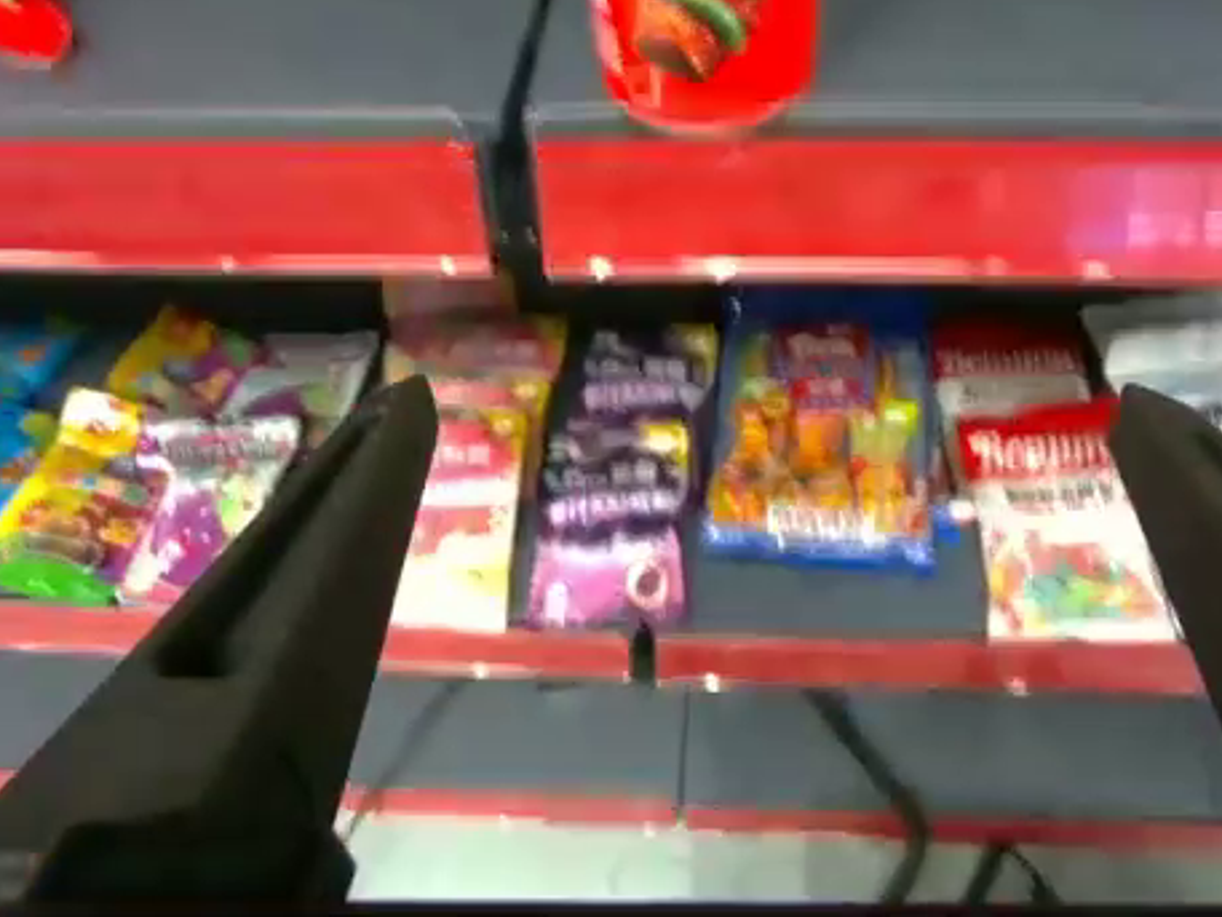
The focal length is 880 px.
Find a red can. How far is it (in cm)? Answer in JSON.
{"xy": [704, 17], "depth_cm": 22.1}
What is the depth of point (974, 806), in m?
0.91
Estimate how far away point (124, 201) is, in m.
0.27
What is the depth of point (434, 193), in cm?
26.8
